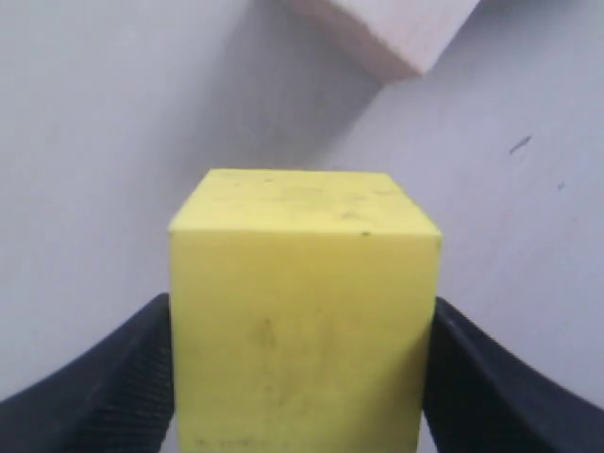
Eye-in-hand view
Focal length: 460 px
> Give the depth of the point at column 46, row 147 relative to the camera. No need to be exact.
25 centimeters
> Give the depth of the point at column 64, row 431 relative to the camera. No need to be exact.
6 centimeters
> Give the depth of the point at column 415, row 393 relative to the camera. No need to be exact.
11 centimeters
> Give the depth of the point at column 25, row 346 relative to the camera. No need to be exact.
28 centimeters
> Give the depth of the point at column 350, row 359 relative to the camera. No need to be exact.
11 centimeters
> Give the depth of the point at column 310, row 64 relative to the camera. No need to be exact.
24 centimeters
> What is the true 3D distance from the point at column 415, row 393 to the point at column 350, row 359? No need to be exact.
2 centimeters
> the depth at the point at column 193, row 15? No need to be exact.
23 centimeters
